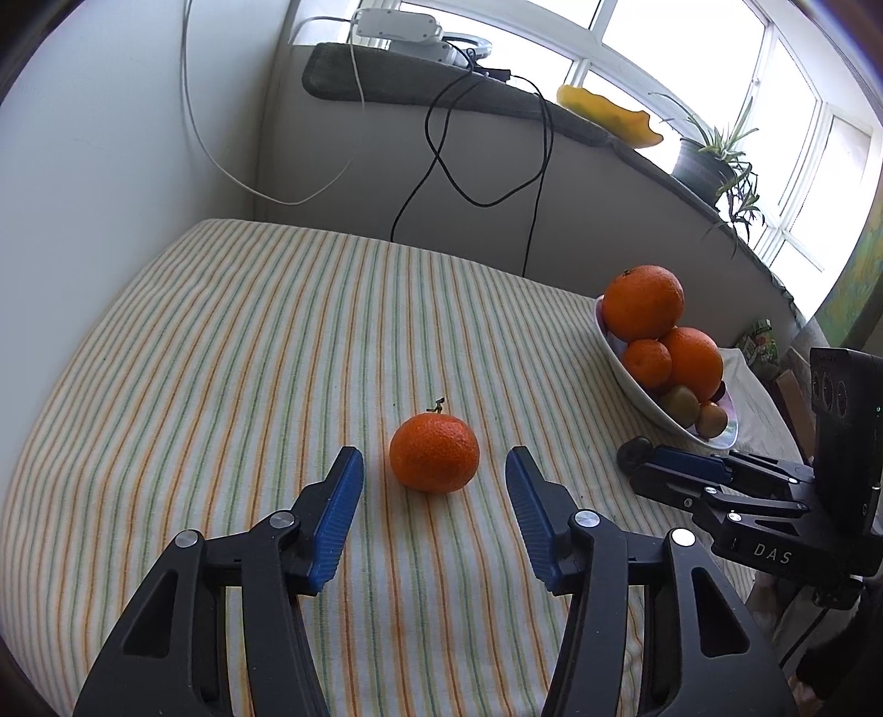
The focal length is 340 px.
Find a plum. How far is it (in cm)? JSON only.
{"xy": [634, 450], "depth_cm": 17.6}
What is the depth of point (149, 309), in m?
0.159
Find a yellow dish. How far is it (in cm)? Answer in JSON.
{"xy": [607, 115], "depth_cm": 35.3}
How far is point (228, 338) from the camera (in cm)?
16.5
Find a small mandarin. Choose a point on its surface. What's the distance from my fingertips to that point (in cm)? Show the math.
Where the fingertips would meet: at (434, 455), depth ≈ 13.1 cm
Small mandarin: at (434, 451), depth ≈ 12.7 cm
Ahead = object depth − fingertip depth = 12.7 − 13.1 = -0.4 cm
Right of the fingertips ≈ 0.0 cm
Down from the fingertips ≈ -0.2 cm
Total distance = √(ahead² + right² + down²) = √((-0.4)² + 0.0² + (-0.2)²) = 0.4 cm
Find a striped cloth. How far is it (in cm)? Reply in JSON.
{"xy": [220, 359], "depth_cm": 15.5}
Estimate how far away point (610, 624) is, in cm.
4.2
